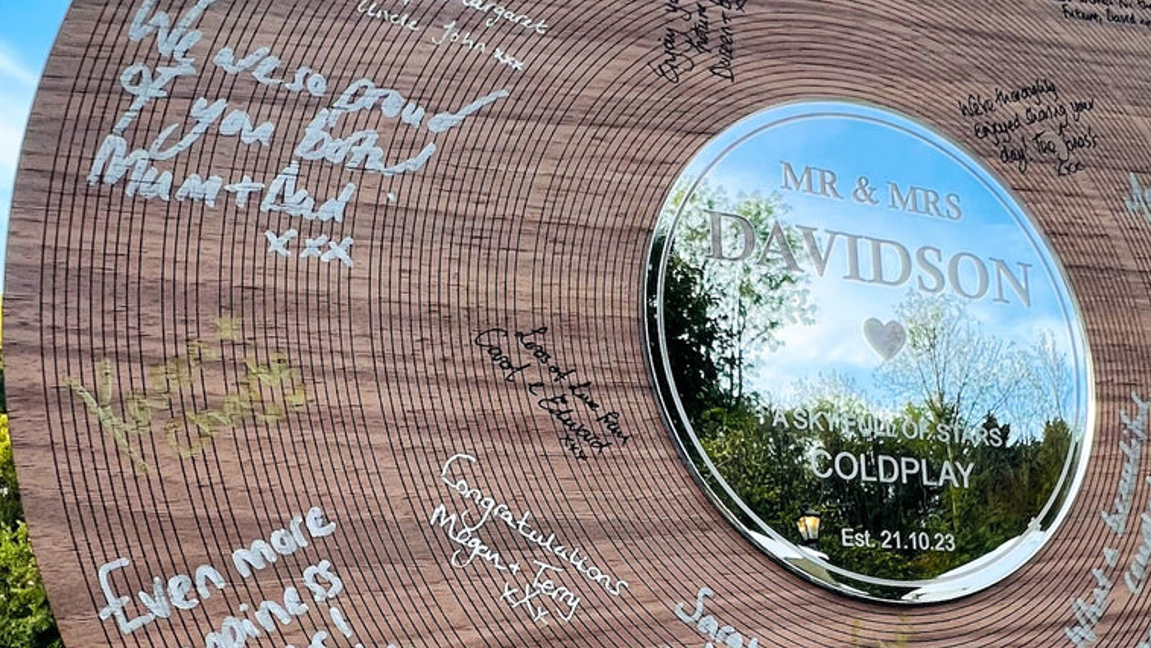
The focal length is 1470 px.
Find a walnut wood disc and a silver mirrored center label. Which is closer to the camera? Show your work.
Walnut wood disc: at (476, 343), depth ≈ 34.4 cm
Silver mirrored center label: at (865, 352), depth ≈ 40.3 cm
Comparison: 34.4 < 40.3
Closer: walnut wood disc
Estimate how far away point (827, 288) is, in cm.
40.0
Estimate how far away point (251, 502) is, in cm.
31.6
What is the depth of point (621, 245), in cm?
36.9
